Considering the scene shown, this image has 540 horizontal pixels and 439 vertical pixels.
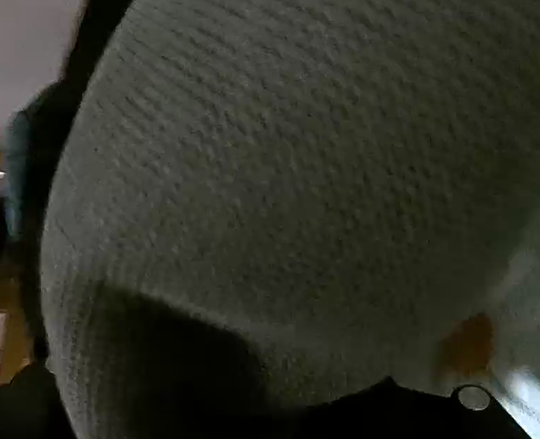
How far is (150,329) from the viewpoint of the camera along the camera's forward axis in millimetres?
61

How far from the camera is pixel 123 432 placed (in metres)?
0.07

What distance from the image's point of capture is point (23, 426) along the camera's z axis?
0.07 metres

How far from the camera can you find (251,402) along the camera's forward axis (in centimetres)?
7.2

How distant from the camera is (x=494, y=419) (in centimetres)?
7.2

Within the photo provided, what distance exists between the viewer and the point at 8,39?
103.1 centimetres

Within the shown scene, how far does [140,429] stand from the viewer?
0.07 metres
